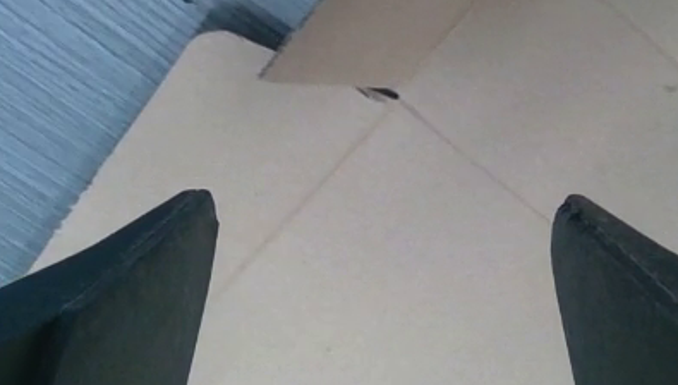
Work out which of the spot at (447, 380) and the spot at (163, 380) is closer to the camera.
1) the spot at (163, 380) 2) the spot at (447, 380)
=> 1) the spot at (163, 380)
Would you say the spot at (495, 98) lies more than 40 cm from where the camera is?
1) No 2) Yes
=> 1) No
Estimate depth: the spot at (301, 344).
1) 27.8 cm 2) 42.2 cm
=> 1) 27.8 cm
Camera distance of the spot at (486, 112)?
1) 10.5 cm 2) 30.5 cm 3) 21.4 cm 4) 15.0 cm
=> 3) 21.4 cm
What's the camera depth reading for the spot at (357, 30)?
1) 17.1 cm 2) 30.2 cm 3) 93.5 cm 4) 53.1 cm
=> 1) 17.1 cm
